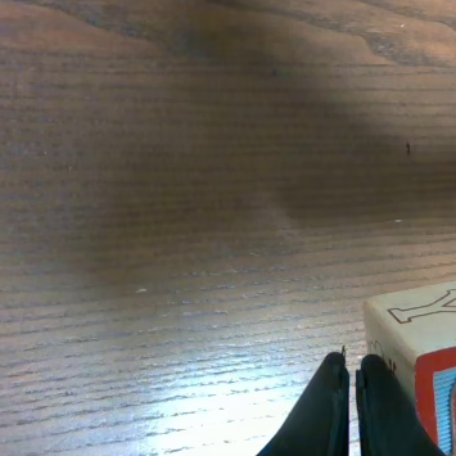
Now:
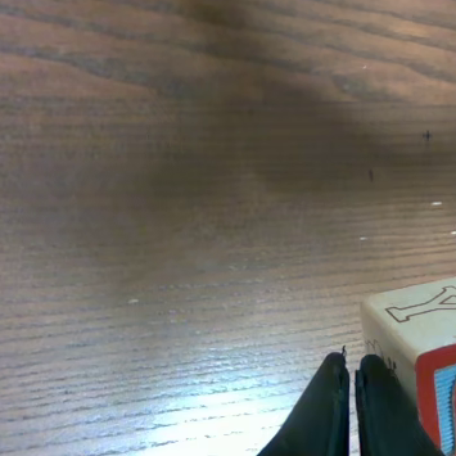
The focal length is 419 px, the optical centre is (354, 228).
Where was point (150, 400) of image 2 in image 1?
[162, 401]
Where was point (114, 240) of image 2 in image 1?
[119, 221]
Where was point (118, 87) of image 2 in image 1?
[121, 41]
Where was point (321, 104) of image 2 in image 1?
[353, 67]
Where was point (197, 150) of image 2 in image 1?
[212, 118]
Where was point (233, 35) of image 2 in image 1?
out of view
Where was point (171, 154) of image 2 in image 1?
[183, 122]
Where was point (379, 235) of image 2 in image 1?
[416, 218]
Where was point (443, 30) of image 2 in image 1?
out of view
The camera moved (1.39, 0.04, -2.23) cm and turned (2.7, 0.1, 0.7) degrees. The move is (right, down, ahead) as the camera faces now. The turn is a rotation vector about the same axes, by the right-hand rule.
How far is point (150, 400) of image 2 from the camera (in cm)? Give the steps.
Match in image 1: (162, 401)
Lens distortion: small
With the camera's turn undone = (162, 401) rotated by (-2.7, -0.1, -0.7) degrees = (159, 427)
Disparity in y = 427 - 400 = 27 px
Pixels from centre = 427 - 228 = 199 px
Depth = (focal length * move down - pixels from centre * move ahead) / disparity = (419 * 0.04 - 199 * (-2.23)) / 27 = (16.76 - (-443.77)) / 27 = 460.53 / 27 = 17.1 cm
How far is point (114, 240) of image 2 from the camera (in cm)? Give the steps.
Match in image 1: (119, 221)
Lens distortion: small
With the camera's turn undone = (119, 221) rotated by (-2.7, -0.1, -0.7) degrees = (118, 244)
Disparity in x = 118 - 114 = 4 px, too small to triangulate
Depth ≈ 16.4 cm
